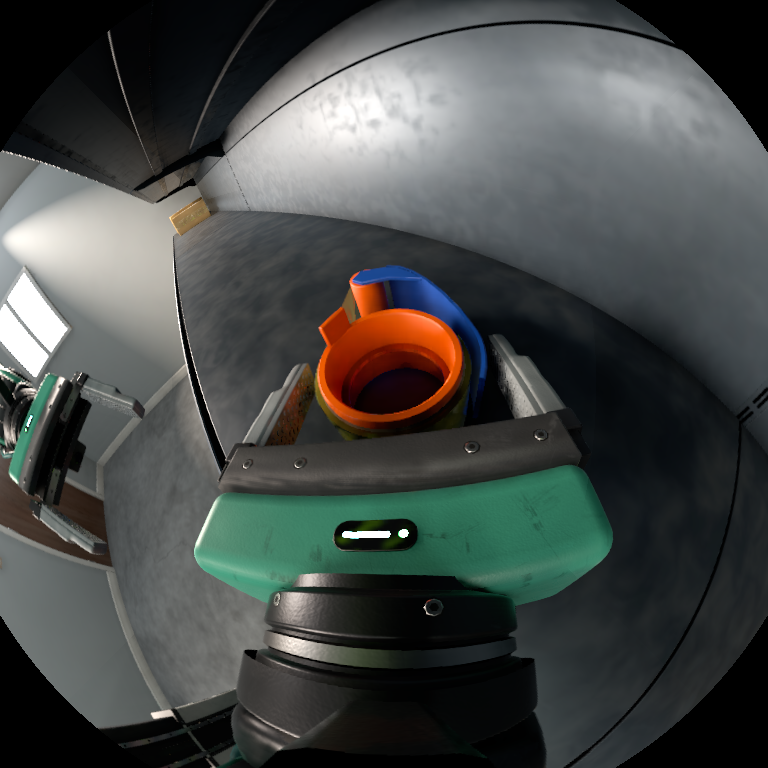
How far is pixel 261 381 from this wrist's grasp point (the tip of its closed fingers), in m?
0.133

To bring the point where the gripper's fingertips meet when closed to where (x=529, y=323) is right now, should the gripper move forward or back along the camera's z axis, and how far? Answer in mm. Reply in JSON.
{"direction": "forward", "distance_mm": 41}

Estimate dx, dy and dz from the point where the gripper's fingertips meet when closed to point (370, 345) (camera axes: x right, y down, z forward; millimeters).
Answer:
(-17, -12, 11)

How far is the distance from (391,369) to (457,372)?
0.081 m

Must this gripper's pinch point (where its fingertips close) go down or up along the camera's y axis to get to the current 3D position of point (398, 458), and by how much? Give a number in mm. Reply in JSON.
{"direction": "down", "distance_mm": 34}

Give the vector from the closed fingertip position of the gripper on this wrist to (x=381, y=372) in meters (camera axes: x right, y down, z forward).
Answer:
(-0.010, 0.005, 0.035)

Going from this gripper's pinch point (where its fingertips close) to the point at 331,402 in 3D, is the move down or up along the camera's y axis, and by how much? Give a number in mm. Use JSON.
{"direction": "down", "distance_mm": 22}

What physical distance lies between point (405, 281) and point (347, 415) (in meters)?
0.120

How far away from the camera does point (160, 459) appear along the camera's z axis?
66.82 inches

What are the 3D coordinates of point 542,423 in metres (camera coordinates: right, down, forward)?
(0.047, 0.012, 0.070)

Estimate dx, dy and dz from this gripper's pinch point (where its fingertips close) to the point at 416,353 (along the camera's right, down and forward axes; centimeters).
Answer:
(1.4, -0.8, 1.8)

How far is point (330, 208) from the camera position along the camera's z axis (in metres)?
0.444

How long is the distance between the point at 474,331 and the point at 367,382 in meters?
0.090

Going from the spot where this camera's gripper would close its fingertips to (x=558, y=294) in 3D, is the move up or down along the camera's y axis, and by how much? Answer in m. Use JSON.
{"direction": "up", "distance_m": 0.076}

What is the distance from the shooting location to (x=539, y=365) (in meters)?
0.179

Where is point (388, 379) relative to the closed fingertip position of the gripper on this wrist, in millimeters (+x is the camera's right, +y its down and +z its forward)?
(-5, 10, 32)

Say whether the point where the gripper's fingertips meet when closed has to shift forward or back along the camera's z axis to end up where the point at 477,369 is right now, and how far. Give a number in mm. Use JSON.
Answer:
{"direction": "back", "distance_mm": 22}

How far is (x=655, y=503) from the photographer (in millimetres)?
99

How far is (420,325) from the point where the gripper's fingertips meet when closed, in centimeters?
2.6

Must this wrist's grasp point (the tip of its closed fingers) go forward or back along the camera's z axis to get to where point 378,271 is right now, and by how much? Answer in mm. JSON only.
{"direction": "forward", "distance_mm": 24}
